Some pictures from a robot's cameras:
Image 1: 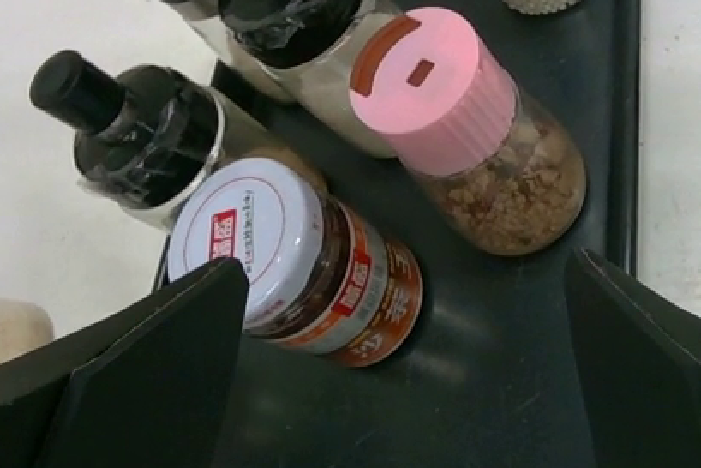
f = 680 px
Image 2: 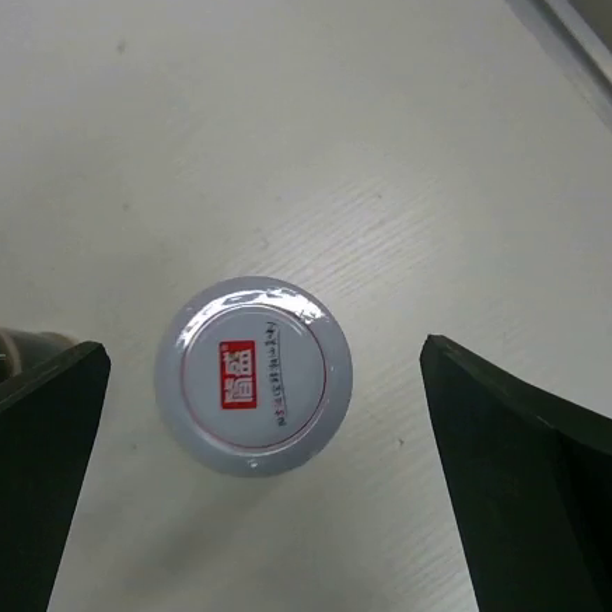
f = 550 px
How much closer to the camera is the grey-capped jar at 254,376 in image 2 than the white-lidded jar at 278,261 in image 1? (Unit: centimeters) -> 5.4 centimeters.
